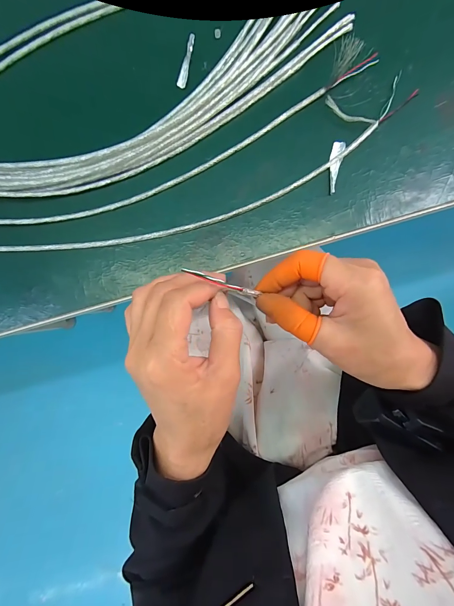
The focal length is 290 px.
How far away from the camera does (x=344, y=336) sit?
0.184 meters

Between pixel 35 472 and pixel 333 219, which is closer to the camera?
pixel 333 219

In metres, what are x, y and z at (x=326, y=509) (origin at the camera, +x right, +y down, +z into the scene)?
(0.067, 0.139, 0.198)

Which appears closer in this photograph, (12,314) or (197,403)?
(197,403)

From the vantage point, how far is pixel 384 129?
9.96 inches

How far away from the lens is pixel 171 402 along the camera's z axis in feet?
0.577

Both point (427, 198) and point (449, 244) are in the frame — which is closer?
point (427, 198)

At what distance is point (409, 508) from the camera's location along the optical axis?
6.98 inches

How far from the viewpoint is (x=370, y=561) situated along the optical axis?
17.6 centimetres

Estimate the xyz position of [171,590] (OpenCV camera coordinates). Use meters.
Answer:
(-0.047, 0.240, 0.246)

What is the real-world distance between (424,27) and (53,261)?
1.273ft

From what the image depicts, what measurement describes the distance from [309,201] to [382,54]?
145 millimetres

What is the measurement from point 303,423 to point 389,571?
0.174 meters

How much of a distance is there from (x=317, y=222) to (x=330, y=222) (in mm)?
11

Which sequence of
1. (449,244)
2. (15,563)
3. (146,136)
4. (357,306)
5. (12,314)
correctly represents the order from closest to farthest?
(357,306) → (146,136) → (12,314) → (449,244) → (15,563)

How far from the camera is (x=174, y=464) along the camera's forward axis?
0.664ft

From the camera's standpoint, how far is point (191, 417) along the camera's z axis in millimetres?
181

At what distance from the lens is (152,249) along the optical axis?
0.878 feet

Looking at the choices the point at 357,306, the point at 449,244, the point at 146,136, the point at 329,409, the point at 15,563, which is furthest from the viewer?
the point at 15,563

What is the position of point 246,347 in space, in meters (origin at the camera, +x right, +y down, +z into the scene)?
(0.029, 0.066, 0.441)

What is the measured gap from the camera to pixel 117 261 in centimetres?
26.8

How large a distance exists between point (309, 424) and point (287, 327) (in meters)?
0.196

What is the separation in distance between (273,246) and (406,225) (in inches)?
41.37
